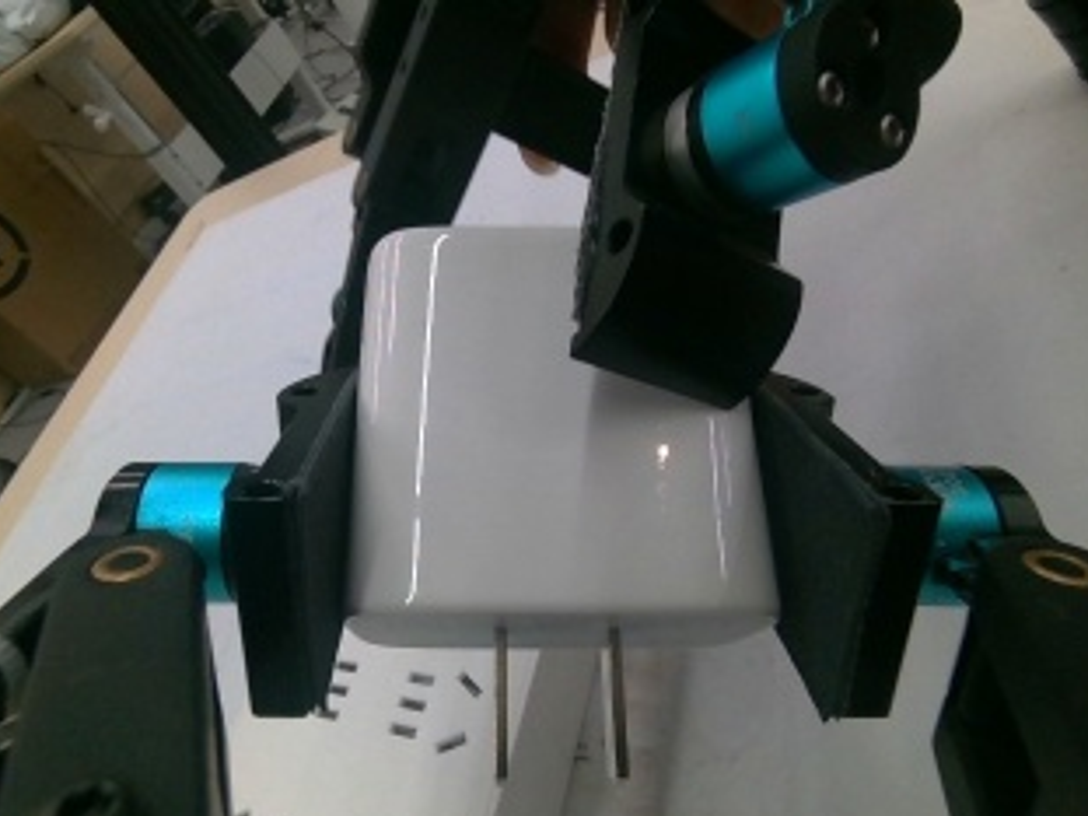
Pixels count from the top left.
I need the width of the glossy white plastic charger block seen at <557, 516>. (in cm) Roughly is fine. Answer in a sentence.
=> Width-wise, the glossy white plastic charger block seen at <557, 516> comes in at 5 cm.
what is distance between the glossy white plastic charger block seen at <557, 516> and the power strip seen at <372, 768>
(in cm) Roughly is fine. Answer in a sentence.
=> The direct distance between the glossy white plastic charger block seen at <557, 516> and the power strip seen at <372, 768> works out to 12 cm.
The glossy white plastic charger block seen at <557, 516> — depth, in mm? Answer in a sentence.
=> In camera coordinates, the glossy white plastic charger block seen at <557, 516> has a depth of 89 mm.
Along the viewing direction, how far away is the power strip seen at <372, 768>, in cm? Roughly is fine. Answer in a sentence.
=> The depth of the power strip seen at <372, 768> is 18 cm.
